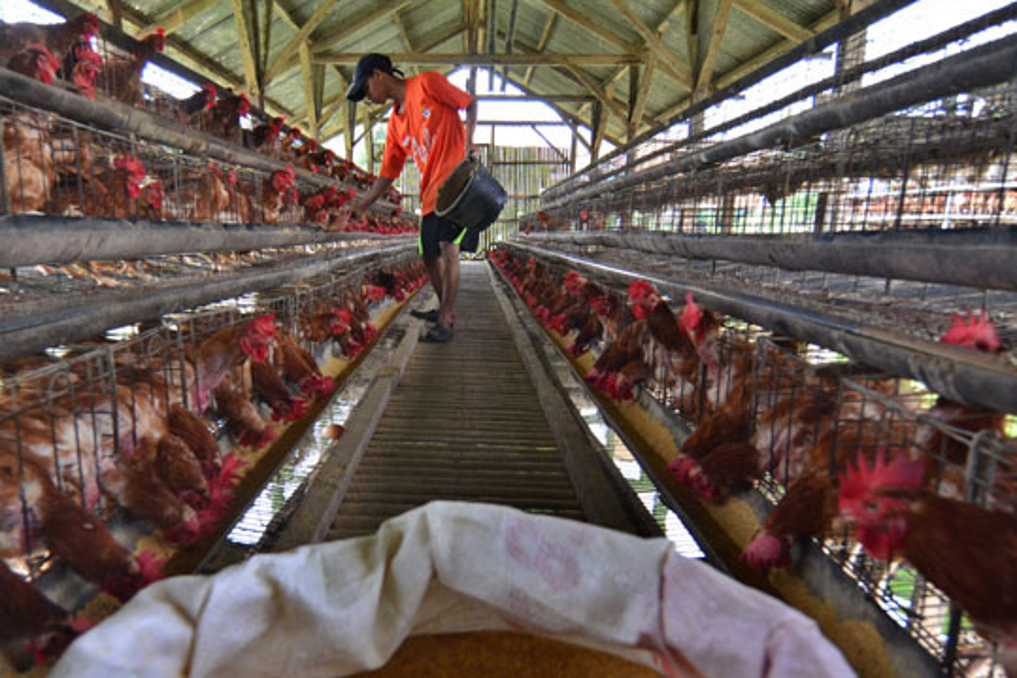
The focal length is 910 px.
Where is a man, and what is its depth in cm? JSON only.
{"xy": [433, 157], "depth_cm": 459.1}
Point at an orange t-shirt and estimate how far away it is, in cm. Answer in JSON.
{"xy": [427, 135], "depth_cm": 457.7}
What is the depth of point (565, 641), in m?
1.715
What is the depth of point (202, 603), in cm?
159.1
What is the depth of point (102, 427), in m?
2.665
